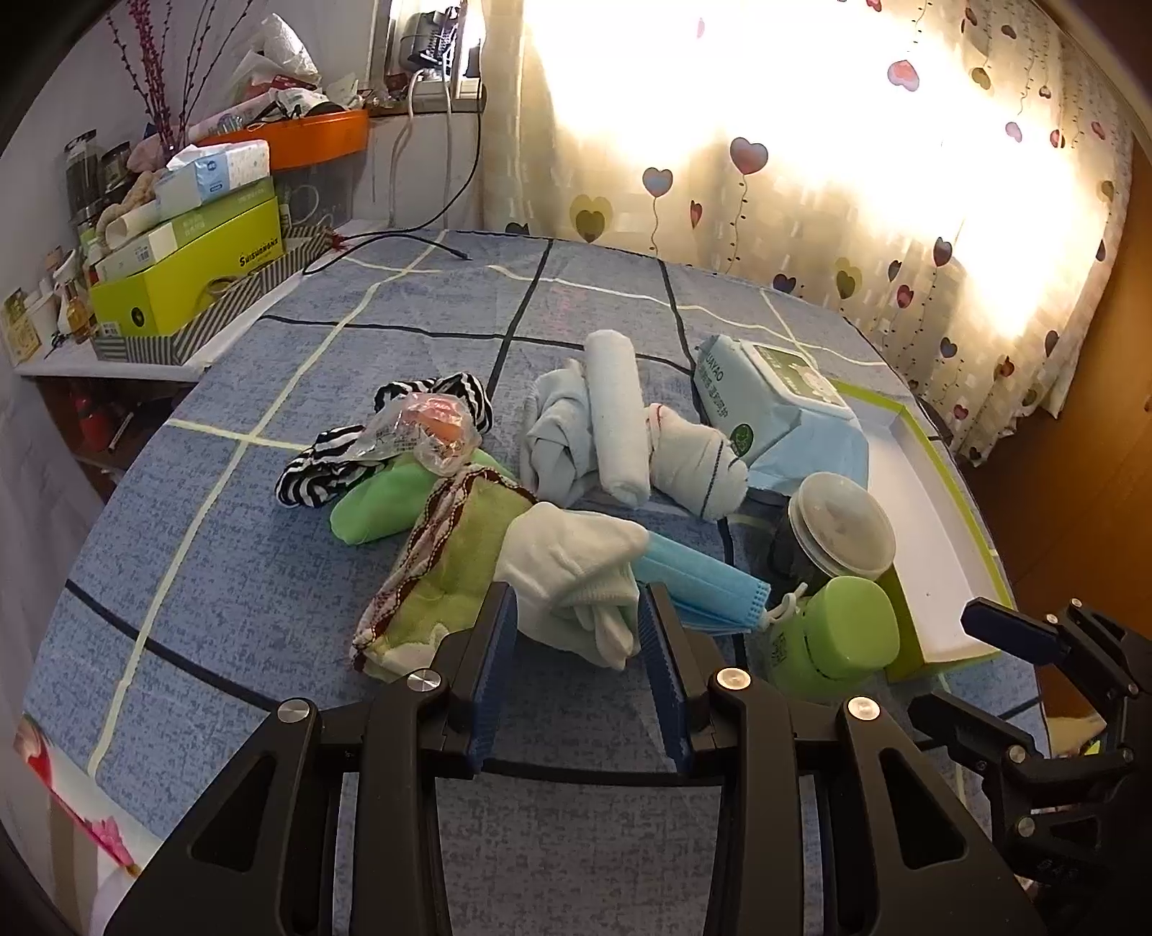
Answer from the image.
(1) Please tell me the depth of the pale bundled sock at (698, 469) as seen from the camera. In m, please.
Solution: about 0.244 m
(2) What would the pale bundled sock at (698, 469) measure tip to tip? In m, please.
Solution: about 0.068 m
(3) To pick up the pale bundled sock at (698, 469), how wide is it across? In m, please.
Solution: about 0.048 m
